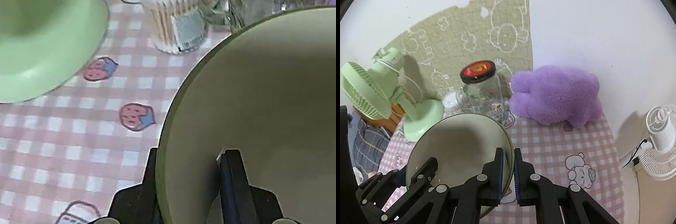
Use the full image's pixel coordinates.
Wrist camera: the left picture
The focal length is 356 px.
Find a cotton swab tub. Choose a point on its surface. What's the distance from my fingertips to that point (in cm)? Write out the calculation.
Where the fingertips would meet: at (191, 159), depth ≈ 13.1 cm
Cotton swab tub: at (171, 4), depth ≈ 27.7 cm
Ahead = object depth − fingertip depth = 27.7 − 13.1 = 14.6 cm
Right of the fingertips ≈ -1.6 cm
Down from the fingertips ≈ -8.3 cm
Total distance = √(ahead² + right² + down²) = √(14.6² + (-1.6)² + (-8.3)²) = 16.9 cm
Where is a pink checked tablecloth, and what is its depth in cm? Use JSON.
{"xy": [4, 154], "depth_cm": 26.8}
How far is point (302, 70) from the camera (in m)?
0.138
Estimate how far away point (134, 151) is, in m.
0.264
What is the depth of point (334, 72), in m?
0.139
